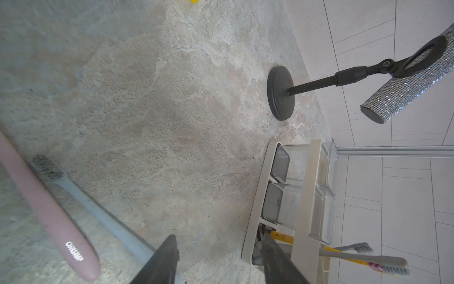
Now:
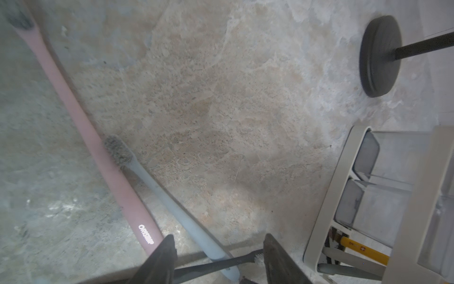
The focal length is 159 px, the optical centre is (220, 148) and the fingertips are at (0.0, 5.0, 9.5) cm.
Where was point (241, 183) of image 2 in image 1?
[177, 193]
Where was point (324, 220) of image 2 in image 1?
[254, 219]
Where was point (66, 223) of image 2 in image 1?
out of view
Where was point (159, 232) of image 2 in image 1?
[90, 248]
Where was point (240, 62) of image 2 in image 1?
[169, 93]
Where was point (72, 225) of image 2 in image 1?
out of view
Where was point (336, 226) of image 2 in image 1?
[264, 222]
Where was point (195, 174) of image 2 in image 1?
[130, 188]
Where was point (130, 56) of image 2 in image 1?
[60, 85]
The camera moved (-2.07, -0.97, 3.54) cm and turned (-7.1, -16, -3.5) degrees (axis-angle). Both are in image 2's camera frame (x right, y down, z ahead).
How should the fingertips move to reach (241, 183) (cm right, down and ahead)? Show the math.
Same point in image 1: (177, 193)
Lens distortion: small
Without the rotation = (177, 193) rotated by (7.1, 16, 3.5) degrees = (221, 170)
Parallax in x = 221 - 241 = -20 px
Pixels from centre = 221 - 220 = 1 px
Depth = (focal length × move right - pixels from centre × move ahead) / parallax = (159 × (-2.07) - 1 × 3.54) / (-20) = (-329.13 - 3.54) / (-20) = -332.67 / (-20) = 16.6 cm
Right of the camera ≈ 2.2 cm
Down from the camera ≈ 3.3 cm
Offset = (right, down, depth) - fingertips = (2.2, 3.3, 16.6) - (0.0, 5.0, 9.5) = (2.2, -1.7, 7.1) cm
If I closed now, would that point be between the fingertips? no
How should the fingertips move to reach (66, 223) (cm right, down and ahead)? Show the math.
Same point in image 1: out of view, so can't triangulate
Depth ≈ 10.1 cm
Right of the camera ≈ -9.9 cm
Down from the camera ≈ 4.4 cm
Offset = (right, down, depth) - fingertips = (-9.9, 4.4, 10.1) - (0.0, 5.0, 9.5) = (-9.9, -0.6, 0.6) cm
If I closed now, would that point be between the fingertips? no
